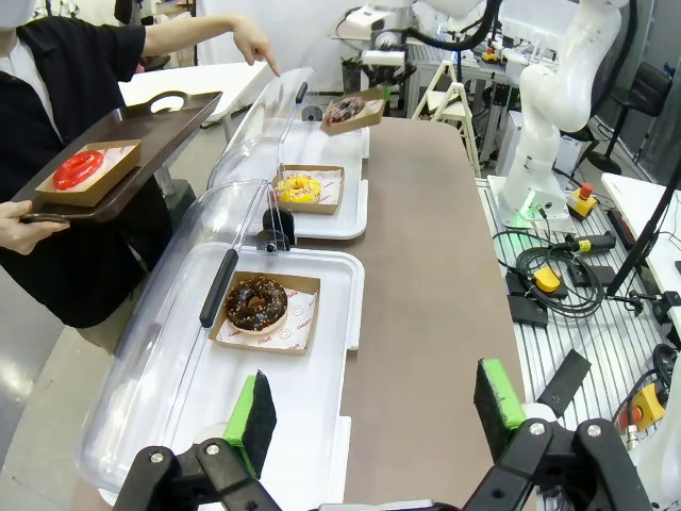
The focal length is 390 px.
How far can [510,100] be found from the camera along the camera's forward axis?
2153 millimetres

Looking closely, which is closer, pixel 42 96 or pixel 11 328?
pixel 42 96

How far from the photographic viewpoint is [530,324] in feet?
2.638

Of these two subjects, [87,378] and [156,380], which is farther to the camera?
[87,378]

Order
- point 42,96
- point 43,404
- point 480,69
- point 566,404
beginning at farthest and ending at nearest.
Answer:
point 480,69 > point 43,404 > point 566,404 > point 42,96

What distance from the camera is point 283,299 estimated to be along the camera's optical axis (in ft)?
1.840

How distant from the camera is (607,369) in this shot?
683 mm

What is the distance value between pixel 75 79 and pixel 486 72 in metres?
2.186

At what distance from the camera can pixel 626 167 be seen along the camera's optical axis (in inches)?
100.78

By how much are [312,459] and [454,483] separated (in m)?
0.184

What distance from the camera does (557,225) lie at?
0.978 meters

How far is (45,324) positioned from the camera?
1.502 m

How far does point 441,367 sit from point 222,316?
33.3 cm

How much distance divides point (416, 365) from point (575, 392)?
40.2 centimetres

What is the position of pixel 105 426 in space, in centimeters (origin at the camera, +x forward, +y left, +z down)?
(39.5, 28.3, 20.3)

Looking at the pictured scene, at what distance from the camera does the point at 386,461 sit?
435 mm

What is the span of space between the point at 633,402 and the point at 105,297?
1071 mm

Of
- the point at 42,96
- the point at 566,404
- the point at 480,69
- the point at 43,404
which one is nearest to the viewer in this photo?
the point at 42,96

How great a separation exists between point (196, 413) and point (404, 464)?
26.7cm

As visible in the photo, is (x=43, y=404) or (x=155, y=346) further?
(x=43, y=404)

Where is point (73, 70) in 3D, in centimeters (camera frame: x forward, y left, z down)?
(45.9, 40.8, -30.5)

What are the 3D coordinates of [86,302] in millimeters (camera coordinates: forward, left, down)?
(564, 418, 66)

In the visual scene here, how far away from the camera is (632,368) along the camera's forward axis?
679 millimetres
